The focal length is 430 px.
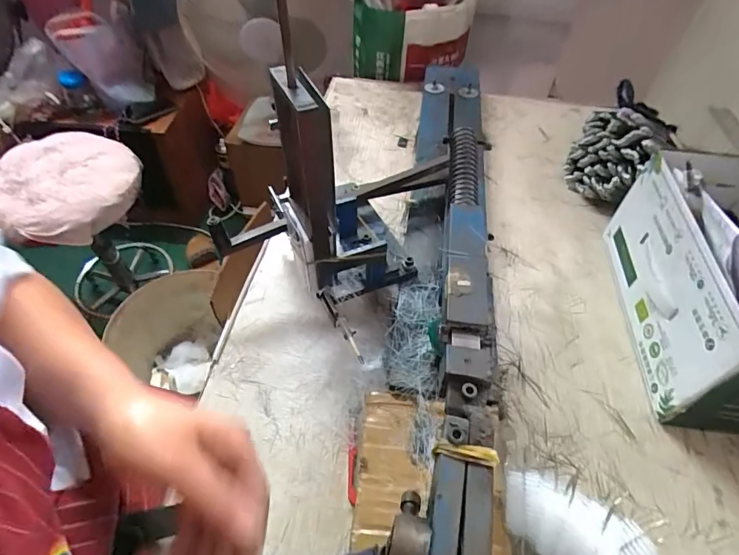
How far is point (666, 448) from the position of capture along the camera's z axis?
16.11 inches

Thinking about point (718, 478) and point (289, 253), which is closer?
point (718, 478)

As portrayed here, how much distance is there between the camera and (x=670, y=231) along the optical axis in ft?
1.450

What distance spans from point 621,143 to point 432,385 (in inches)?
17.55

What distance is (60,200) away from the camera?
2.962ft

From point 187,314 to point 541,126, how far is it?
2.936 feet

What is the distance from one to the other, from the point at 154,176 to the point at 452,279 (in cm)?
126.0

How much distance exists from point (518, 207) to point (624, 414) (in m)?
0.319

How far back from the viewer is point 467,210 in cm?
38.7

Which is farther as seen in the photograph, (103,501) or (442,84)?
(442,84)

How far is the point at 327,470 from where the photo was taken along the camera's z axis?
15.29 inches

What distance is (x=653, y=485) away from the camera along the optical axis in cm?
38.8

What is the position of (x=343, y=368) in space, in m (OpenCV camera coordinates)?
(-0.027, 0.094, 0.443)

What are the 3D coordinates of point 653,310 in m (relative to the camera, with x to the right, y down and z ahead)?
(0.299, 0.035, 0.450)

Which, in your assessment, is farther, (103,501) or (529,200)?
(529,200)

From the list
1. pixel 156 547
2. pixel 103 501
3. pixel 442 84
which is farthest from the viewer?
pixel 442 84

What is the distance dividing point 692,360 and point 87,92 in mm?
1557

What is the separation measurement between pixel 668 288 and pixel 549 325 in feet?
0.400

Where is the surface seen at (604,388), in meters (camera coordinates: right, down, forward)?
(0.245, 0.115, 0.444)

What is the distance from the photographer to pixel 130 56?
52.81 inches

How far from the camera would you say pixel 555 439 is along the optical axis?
41.2 cm

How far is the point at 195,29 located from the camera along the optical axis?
1.181 m

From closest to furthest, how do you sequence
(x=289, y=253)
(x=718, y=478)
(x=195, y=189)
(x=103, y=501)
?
1. (x=103, y=501)
2. (x=718, y=478)
3. (x=289, y=253)
4. (x=195, y=189)
